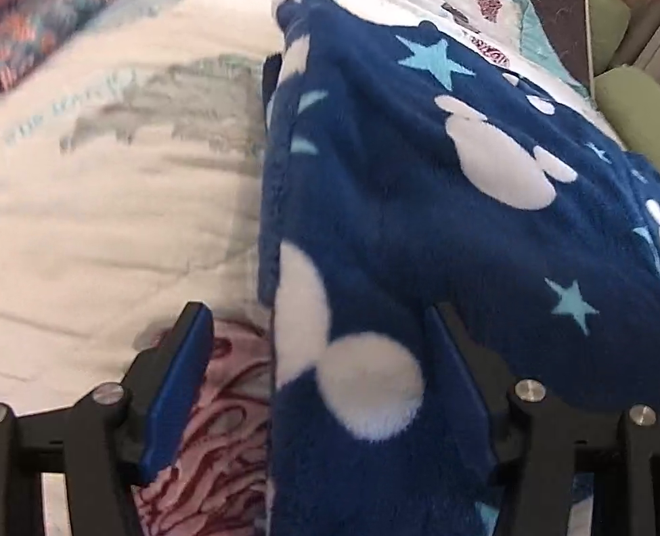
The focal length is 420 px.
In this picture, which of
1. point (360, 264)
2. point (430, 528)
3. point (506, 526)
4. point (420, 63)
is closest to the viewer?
point (506, 526)

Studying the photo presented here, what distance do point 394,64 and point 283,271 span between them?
0.469ft

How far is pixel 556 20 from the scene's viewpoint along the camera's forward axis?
919 millimetres

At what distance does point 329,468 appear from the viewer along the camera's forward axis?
96 mm

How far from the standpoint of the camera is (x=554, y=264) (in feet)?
0.506

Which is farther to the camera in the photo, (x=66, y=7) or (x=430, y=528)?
(x=66, y=7)

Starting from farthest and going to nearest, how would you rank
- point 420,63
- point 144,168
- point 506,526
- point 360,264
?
point 420,63 > point 144,168 > point 360,264 > point 506,526

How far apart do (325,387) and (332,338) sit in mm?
14

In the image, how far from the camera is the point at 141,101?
193 millimetres

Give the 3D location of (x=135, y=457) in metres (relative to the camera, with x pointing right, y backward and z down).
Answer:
(-0.035, -0.066, 0.036)

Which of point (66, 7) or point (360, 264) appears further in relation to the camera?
point (66, 7)

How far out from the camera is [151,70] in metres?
0.211

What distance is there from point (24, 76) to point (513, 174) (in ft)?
1.004

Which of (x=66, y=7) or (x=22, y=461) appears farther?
(x=66, y=7)

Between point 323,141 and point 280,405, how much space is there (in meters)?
0.093

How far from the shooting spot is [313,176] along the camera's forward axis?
0.137 m

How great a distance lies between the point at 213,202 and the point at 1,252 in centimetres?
9.5

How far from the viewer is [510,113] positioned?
0.228 meters

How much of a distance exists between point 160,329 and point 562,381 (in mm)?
140

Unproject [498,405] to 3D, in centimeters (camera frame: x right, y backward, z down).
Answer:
(3.5, -7.9, 2.9)

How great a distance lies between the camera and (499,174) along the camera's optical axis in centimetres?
17.1

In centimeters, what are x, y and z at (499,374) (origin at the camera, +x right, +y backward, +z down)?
(3.8, -8.8, 2.5)

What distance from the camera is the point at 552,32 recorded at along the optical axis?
3.009ft
